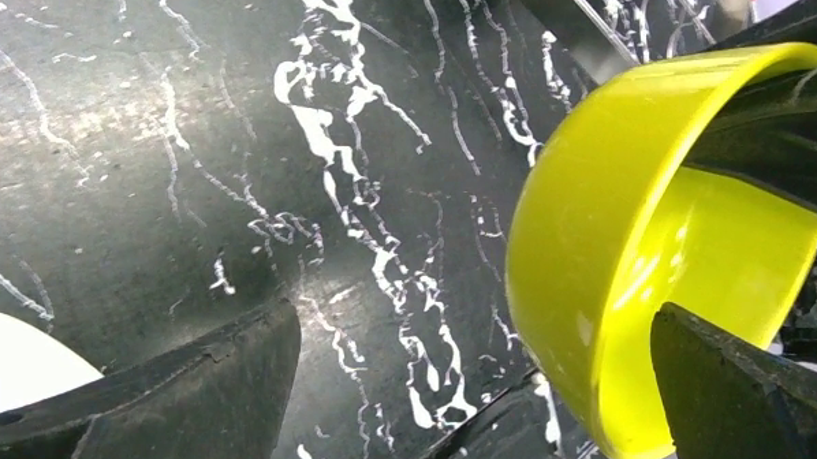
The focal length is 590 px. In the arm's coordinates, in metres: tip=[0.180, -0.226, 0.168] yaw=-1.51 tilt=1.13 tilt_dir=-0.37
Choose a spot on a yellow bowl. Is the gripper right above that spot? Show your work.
Yellow bowl: pixel (640, 232)
Where the gripper would land: (473, 312)
Gap right in the image: about -0.003 m
Gap up in the image: about 0.015 m
Image right, in the arm's axes = (cos(yaw), sin(yaw)) = (cos(-1.51), sin(-1.51)) = (0.061, -0.998)
Image up, in the arm's axes = (-sin(yaw), cos(yaw)) = (0.998, 0.061)
Move = gap right * image right + gap up * image up = -0.003 * (0.061, -0.998) + 0.015 * (0.998, 0.061) = (0.015, 0.004) m
Target = tip + move = (0.180, -0.226) + (0.015, 0.004) = (0.195, -0.222) m
Length of the move = sqrt(0.015^2 + 0.004^2) = 0.016 m
Lined up (within 0.02 m)? 0.016 < 0.02, so yes
